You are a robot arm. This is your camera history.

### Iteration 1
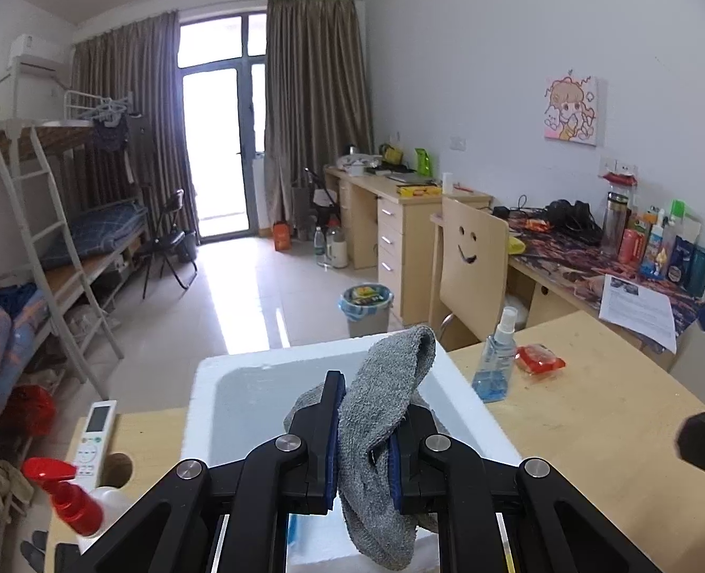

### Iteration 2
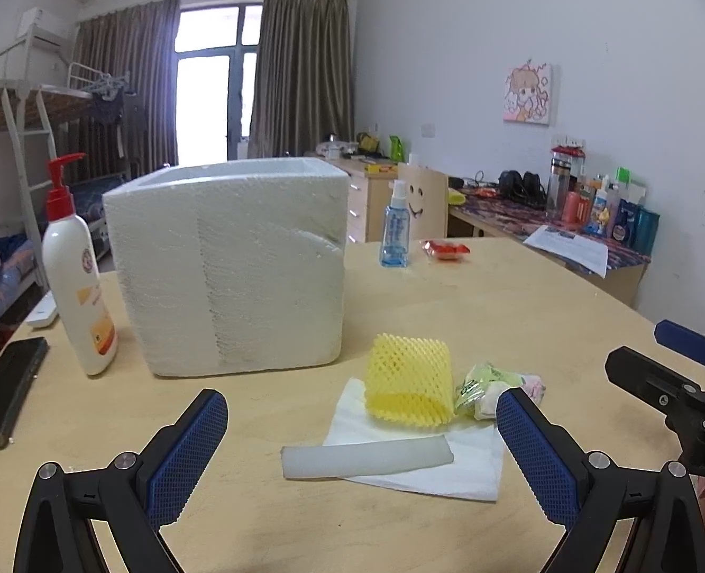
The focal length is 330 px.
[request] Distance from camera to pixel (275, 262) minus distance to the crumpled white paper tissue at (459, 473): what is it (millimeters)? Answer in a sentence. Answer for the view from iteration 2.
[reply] That's about 49mm.
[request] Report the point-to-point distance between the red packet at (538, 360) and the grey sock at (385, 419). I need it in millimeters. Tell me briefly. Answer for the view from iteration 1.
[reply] 420mm
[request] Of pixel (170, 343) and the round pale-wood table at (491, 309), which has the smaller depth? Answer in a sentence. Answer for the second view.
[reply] That's pixel (170, 343).
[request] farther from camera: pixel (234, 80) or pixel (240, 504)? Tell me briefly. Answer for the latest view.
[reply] Pixel (234, 80), I'd say.
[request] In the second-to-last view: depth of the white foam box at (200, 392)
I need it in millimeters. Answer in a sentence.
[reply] The white foam box at (200, 392) sits about 191mm away.
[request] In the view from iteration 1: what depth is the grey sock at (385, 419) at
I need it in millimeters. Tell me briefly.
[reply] Somewhere near 83mm.
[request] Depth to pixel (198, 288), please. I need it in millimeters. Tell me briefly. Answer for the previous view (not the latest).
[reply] 2413mm.
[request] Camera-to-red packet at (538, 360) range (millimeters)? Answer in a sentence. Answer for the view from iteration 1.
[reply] It's roughly 407mm from the lens.
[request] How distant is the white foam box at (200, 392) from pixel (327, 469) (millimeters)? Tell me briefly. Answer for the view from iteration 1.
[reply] About 154mm, straight-line.
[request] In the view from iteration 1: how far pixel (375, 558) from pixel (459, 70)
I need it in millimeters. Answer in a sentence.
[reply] My estimate is 2230mm.
